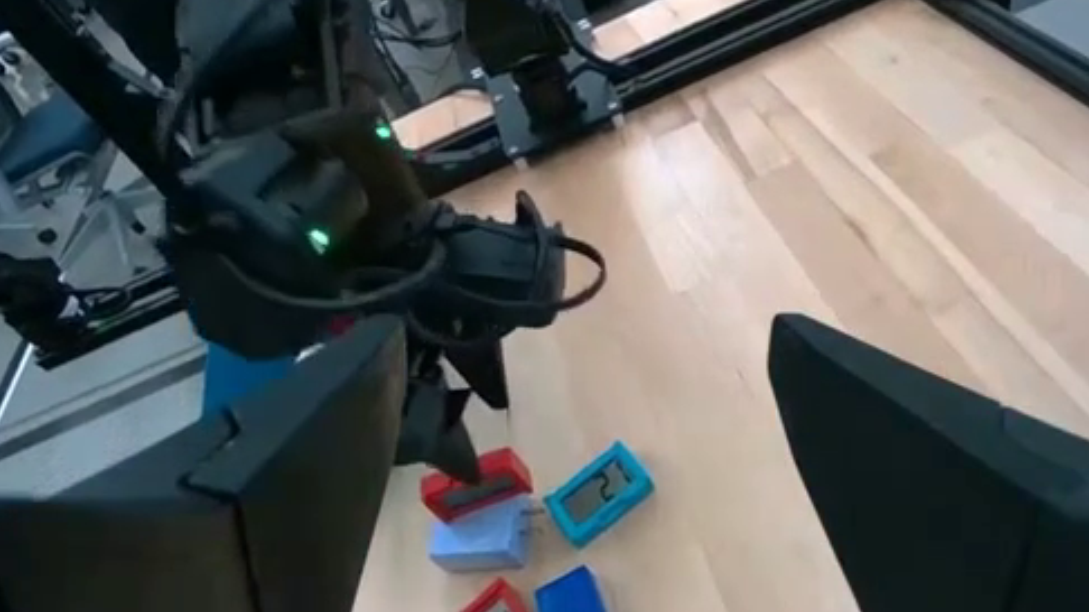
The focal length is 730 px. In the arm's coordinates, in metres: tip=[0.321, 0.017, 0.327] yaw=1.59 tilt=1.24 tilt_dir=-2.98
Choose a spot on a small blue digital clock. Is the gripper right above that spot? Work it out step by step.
Small blue digital clock: at (610, 485)
Where the gripper would land: below the image
Offset right in the image ~ -0.094 m
Offset up in the image ~ 0.168 m
Image right, in the arm's axes = (cos(yaw), sin(yaw)) = (cos(1.59), sin(1.59)) = (-0.019, 1.000)
Image up, in the arm's axes = (-sin(yaw), cos(yaw)) = (-1.000, -0.019)
Move = offset right * image right + offset up * image up = -0.094 * (-0.019, 1.000) + 0.168 * (-1.000, -0.019) = (-0.166, -0.097) m
Goal = tip + move = (0.321, 0.017) + (-0.166, -0.097) = (0.155, -0.080) m
Distance to move = sqrt((-0.166)**2 + (-0.097)**2) = 0.192 m
Lined up (within 0.02 m)? 0.192 >= 0.02, so no
